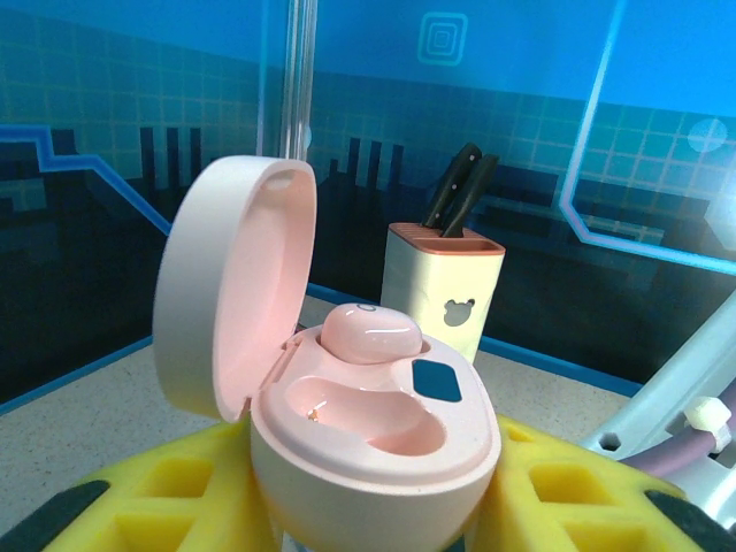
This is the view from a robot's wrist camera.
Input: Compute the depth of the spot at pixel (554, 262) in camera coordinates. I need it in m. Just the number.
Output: 0.727
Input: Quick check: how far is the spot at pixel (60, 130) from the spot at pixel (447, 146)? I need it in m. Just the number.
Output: 0.545
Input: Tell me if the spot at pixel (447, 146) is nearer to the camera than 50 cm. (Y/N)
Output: N
